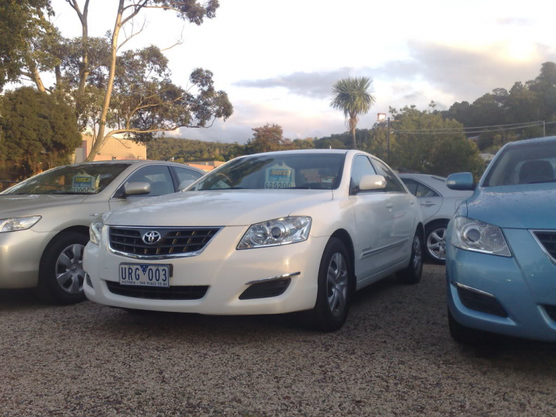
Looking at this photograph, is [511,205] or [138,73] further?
[138,73]

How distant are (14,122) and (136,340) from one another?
21.2 m

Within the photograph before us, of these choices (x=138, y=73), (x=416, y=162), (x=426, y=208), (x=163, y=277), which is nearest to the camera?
(x=163, y=277)

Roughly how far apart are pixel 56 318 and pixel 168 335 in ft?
3.96

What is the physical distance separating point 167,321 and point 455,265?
2.33 meters

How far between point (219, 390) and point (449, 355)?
153 centimetres

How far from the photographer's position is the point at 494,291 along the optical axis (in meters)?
3.01

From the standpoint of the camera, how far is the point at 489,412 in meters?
2.68

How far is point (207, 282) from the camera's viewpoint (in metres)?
3.59

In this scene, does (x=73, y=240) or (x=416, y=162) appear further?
(x=416, y=162)

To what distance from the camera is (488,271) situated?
3034mm

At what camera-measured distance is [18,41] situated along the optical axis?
10949mm

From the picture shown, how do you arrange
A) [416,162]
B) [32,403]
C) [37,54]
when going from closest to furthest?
[32,403] < [37,54] < [416,162]

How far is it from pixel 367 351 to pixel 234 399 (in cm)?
114

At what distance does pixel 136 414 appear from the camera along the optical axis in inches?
106

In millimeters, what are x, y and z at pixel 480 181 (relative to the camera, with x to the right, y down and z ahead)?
(1550, -207, 4237)

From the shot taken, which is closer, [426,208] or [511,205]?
[511,205]

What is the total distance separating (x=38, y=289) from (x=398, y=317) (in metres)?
3.18

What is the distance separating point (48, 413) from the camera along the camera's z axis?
2.71 metres

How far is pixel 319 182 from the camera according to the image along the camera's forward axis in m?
4.70

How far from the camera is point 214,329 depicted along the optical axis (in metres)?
4.18

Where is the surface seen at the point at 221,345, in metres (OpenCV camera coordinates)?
(-0.39, 0.94, 3.79)

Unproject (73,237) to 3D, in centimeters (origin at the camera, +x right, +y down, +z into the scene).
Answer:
(-191, 27, 518)
